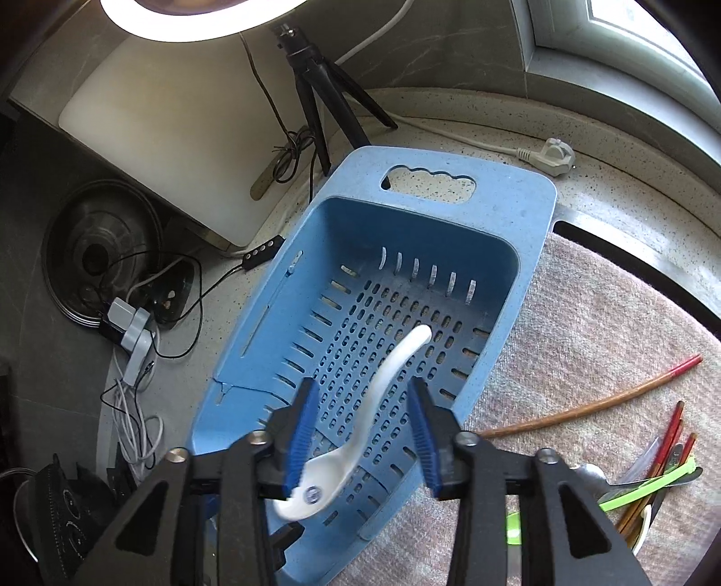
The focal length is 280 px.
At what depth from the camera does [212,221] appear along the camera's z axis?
309 millimetres

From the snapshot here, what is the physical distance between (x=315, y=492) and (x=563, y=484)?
0.17 m

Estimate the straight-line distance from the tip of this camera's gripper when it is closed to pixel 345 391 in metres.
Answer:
0.11

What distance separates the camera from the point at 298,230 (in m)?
0.21

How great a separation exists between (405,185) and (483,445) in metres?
0.28

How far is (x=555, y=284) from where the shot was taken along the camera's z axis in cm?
16.0

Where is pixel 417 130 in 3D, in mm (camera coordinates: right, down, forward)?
(71, -238, 302)

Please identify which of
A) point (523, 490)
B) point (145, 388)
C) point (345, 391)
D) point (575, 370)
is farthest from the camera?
point (145, 388)

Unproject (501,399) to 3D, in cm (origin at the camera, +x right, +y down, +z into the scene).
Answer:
(9.0, 5.6, 15.8)

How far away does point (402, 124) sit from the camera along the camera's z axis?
0.32 metres

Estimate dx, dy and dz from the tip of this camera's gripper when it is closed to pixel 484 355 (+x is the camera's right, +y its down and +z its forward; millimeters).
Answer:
(57, -16, -7)

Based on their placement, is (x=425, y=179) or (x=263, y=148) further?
(x=263, y=148)

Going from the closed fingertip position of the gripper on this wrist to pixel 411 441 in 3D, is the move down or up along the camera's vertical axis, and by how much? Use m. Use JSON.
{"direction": "down", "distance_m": 0.059}

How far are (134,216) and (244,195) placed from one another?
0.28 meters

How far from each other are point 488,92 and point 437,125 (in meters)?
0.09

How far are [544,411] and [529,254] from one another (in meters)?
0.10

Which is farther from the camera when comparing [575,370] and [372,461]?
[372,461]

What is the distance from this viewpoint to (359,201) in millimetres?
194

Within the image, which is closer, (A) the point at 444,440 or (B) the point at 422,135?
(A) the point at 444,440

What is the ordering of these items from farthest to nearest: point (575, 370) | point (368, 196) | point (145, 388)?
point (145, 388)
point (368, 196)
point (575, 370)

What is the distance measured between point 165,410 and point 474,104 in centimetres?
61.8

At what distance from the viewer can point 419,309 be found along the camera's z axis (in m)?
0.22

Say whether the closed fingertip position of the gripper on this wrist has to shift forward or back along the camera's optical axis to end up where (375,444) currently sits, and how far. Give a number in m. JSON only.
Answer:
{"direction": "forward", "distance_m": 0.073}

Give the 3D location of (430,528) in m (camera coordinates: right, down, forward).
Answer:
(0.047, 0.147, 0.145)

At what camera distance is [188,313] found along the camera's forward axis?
1.259 feet

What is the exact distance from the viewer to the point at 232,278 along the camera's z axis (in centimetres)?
35.5

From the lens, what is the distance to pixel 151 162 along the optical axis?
0.711 feet
